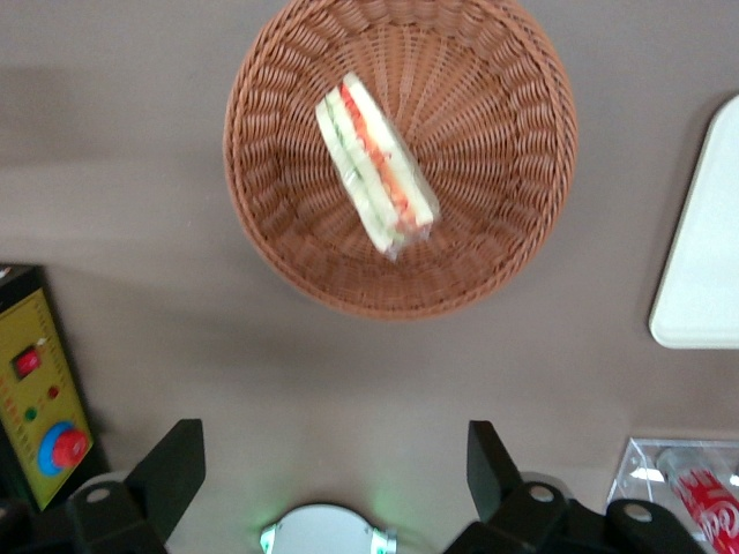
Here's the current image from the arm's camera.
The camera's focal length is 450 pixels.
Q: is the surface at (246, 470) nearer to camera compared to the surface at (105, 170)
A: no
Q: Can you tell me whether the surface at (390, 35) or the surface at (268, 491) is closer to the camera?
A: surface at (390, 35)
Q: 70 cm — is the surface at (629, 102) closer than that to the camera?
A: yes
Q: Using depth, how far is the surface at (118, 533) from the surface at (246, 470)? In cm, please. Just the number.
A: 58.5
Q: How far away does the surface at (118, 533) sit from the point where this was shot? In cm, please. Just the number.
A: 8.6
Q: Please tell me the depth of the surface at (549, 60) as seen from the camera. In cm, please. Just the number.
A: 33.3
